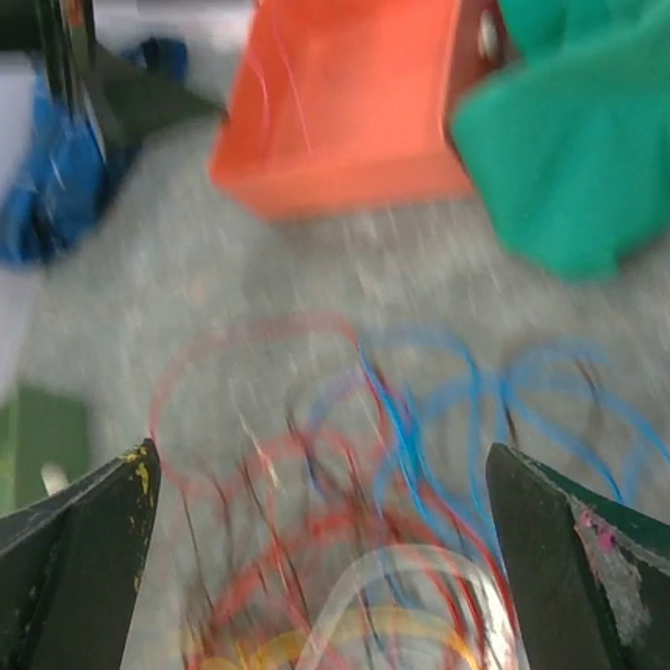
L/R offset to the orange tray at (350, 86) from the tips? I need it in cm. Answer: right by 2.1
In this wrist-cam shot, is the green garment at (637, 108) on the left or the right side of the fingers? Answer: right
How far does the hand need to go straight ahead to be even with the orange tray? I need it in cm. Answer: 41.5
